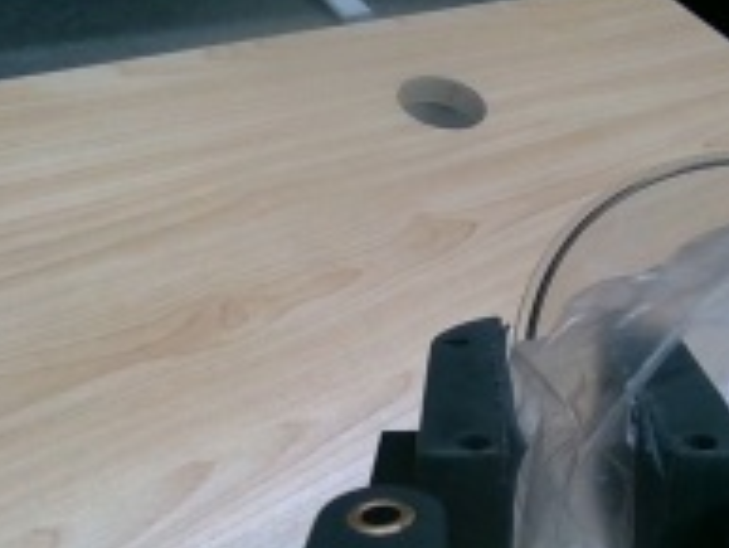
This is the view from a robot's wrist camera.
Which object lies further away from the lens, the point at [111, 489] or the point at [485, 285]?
point at [485, 285]
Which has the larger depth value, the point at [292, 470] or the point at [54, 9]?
point at [54, 9]
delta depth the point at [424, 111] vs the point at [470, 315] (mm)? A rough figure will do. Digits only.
103
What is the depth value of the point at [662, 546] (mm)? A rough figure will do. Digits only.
74
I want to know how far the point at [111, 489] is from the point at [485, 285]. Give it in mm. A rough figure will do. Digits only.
174
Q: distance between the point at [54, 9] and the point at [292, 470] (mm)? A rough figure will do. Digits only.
1585
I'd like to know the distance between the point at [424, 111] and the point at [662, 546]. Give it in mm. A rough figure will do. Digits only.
394
